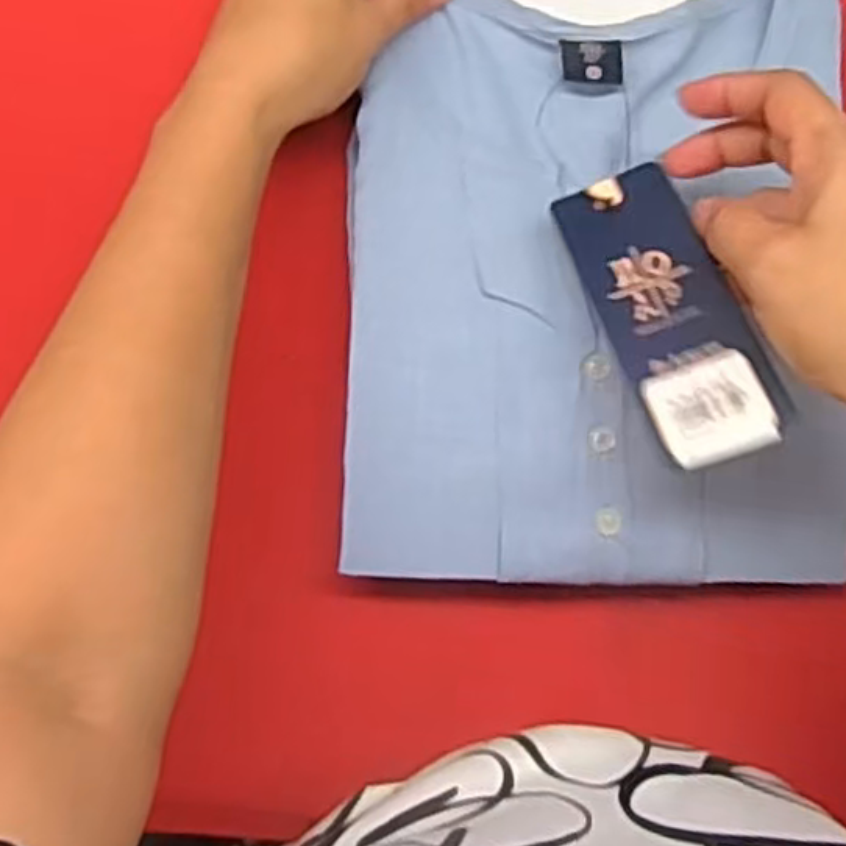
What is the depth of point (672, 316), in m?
0.360
